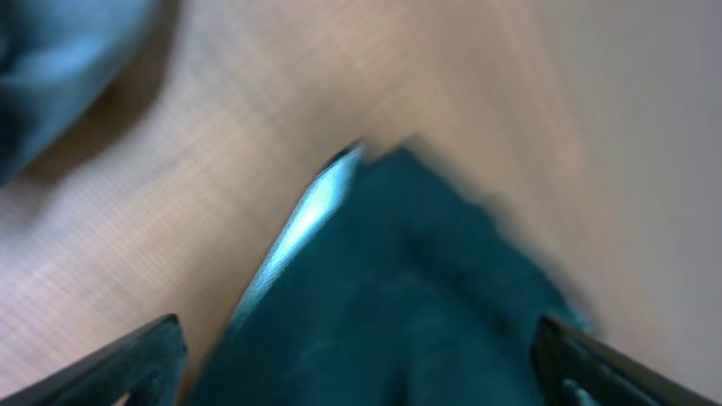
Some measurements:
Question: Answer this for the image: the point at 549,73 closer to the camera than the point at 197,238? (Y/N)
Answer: N.

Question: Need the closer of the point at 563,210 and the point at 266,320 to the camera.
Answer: The point at 266,320.

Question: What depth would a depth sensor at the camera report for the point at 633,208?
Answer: Approx. 34.3 cm.

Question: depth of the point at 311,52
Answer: Approx. 17.8 cm.

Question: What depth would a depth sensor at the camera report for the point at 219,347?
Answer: Approx. 14.6 cm.

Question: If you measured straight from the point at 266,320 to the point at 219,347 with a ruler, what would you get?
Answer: Approx. 2.1 cm.

